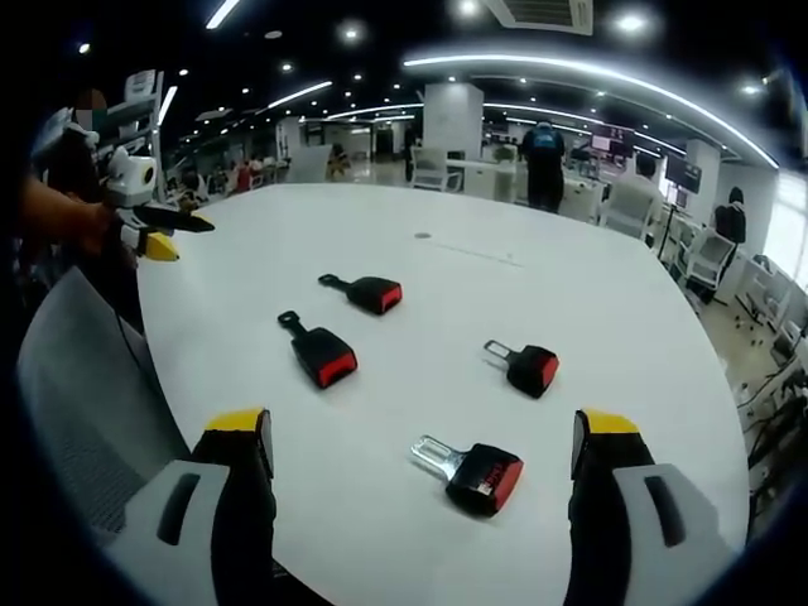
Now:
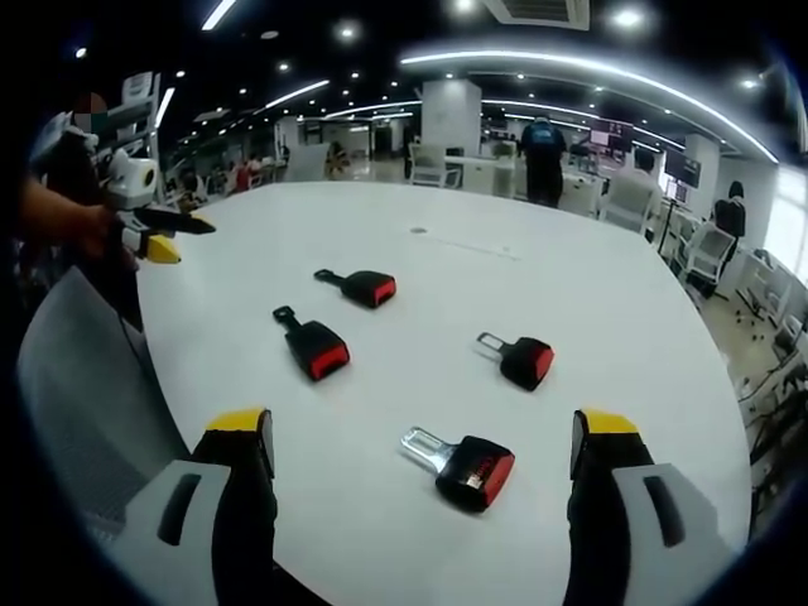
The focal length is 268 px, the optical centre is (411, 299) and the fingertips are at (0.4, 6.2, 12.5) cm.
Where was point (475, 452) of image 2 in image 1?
[485, 460]
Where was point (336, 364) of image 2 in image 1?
[343, 371]
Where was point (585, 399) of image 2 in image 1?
[588, 402]
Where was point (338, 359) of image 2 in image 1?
[346, 366]
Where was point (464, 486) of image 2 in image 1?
[474, 493]
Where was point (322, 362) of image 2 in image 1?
[330, 370]
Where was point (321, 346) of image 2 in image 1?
[328, 353]
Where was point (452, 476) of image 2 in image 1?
[463, 483]
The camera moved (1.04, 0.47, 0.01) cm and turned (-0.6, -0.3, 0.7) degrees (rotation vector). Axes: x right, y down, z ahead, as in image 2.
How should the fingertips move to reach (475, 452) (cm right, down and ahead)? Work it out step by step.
Same point in image 1: (485, 460)
Lens distortion: too large to triangulate
Estimated depth ≈ 17.5 cm
Right of the camera ≈ 4.8 cm
Down from the camera ≈ 11.6 cm
Offset = (right, down, depth) - fingertips = (4.8, 11.6, 17.5) - (0.4, 6.2, 12.5) = (4.4, 5.4, 5.0) cm
Between the fingers? no
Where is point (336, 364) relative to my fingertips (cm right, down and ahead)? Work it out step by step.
Same point in image 1: (343, 371)
Lens distortion: small
Corrected for the turn = (343, 371) rotated by (0.6, 0.3, -0.7) degrees = (346, 369)
Parallax in x = 346 - 336 = 10 px
Pixels from centre = 346 - 411 = -65 px
Depth = (focal length × move right - pixels from centre × move ahead) / parallax = (268 × 1.04 - (-65) × 0.01) / 10 = (278.72 - (-0.65)) / 10 = 279.37 / 10 = 27.9 cm
Right of the camera ≈ -8.3 cm
Down from the camera ≈ 7.1 cm
Offset = (right, down, depth) - fingertips = (-8.3, 7.1, 27.9) - (0.4, 6.2, 12.5) = (-8.7, 0.9, 15.4) cm
Between the fingers? no
